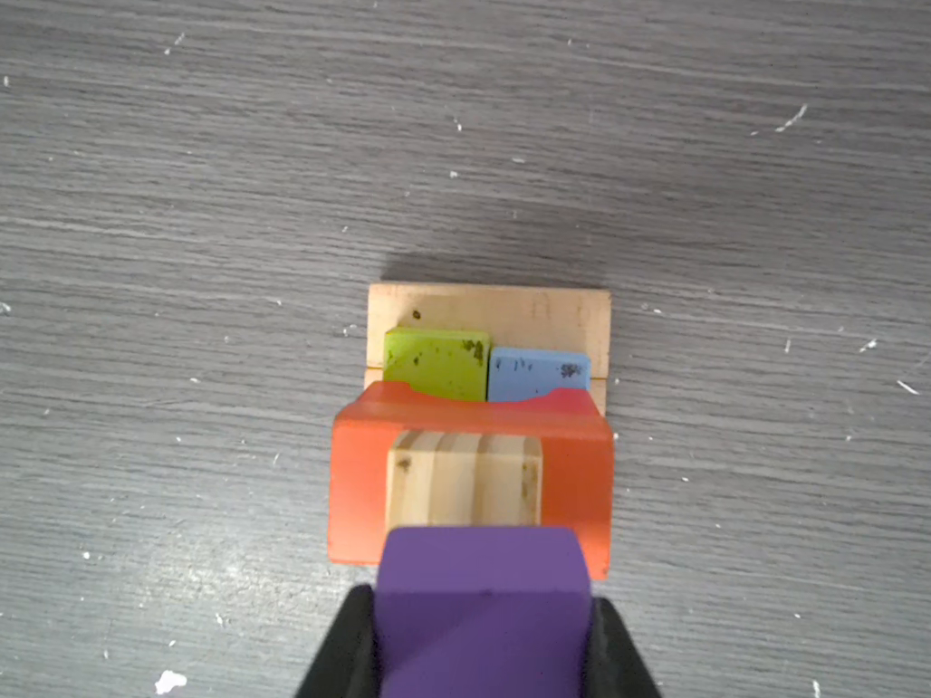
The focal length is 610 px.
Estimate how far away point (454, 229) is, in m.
0.199
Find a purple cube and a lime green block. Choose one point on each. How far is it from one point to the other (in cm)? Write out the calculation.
Purple cube: pixel (484, 592), depth ≈ 7.6 cm
Lime green block: pixel (436, 361), depth ≈ 17.1 cm
Gap across the image ≈ 2.2 cm
Depth gap = 17.1 − 7.6 = 9.5 cm
Straight-line distance = √(gap across the image² + depth gap²) = √(2.2² + 9.5²) = 9.8 cm
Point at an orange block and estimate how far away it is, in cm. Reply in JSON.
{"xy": [580, 482], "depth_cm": 12.6}
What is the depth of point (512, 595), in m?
0.076
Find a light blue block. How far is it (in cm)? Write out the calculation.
Position in the image: (527, 373)
Edges: (489, 374), (590, 380)
Size in the image = √((590 − 489)² + (380 − 374)²) = 101 px
Actual size ≈ 2.8 cm
Distance from the camera = focal length × actual size / size in the image = 610 × 2.8 / 101 = 16.9 cm
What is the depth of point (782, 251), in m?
0.194
